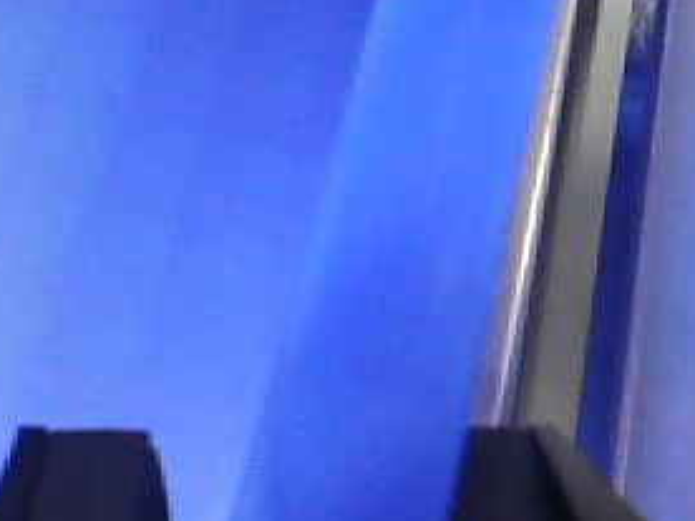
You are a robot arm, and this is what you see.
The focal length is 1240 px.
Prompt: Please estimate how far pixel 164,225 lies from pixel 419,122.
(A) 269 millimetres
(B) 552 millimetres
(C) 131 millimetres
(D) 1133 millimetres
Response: (C)

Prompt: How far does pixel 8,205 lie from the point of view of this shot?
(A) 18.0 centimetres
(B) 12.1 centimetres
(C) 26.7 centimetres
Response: (C)

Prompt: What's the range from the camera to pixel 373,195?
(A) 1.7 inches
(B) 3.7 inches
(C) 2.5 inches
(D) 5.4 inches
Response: (D)

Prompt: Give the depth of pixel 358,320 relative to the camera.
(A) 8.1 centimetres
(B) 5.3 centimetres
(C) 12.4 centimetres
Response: (C)

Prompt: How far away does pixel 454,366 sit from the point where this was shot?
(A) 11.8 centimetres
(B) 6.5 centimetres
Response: (A)

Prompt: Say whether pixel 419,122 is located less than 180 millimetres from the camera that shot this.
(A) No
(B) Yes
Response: (B)

